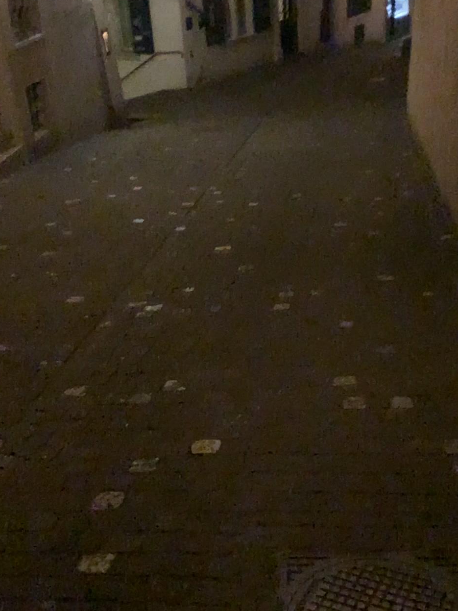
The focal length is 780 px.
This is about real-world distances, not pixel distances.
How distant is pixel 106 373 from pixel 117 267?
1.58m

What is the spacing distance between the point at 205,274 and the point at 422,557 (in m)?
2.84

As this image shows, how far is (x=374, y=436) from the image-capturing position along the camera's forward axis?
2.80m

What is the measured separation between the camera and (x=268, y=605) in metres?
2.04

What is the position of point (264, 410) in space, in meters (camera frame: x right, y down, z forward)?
(0.14, 0.41, 3.07)

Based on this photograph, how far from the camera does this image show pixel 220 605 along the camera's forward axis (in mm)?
2059

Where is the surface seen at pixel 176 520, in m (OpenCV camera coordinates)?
(-0.16, 0.65, 2.42)

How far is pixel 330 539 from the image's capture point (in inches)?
89.5

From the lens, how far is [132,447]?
2.88m

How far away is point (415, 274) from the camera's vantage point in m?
4.41

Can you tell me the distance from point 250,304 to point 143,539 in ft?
6.71

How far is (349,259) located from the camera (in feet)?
15.7

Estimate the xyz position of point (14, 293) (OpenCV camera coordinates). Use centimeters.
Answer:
(-127, -8, 466)

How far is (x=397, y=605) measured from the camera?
2006mm

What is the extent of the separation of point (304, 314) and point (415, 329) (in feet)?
1.96

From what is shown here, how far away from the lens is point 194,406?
316 cm
